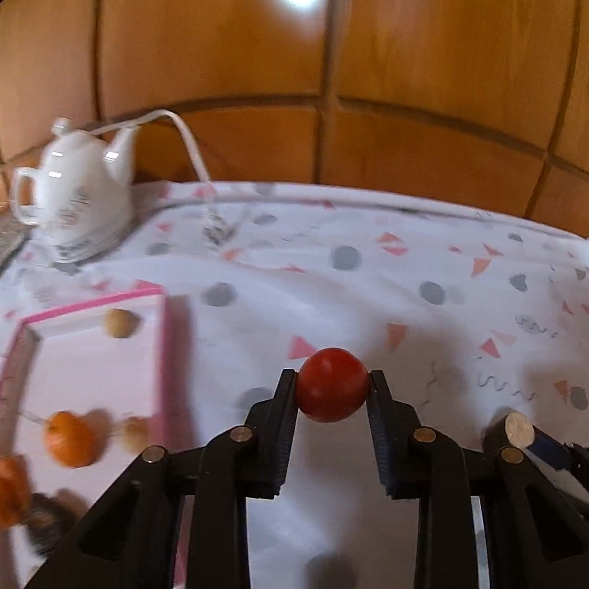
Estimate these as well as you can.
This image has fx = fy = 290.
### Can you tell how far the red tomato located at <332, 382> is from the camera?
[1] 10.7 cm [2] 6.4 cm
[1]

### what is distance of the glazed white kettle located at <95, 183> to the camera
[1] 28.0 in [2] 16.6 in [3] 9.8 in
[3]

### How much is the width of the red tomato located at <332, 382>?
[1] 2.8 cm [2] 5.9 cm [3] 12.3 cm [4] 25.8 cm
[1]

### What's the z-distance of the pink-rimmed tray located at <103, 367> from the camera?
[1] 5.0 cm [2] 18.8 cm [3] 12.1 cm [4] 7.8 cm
[2]

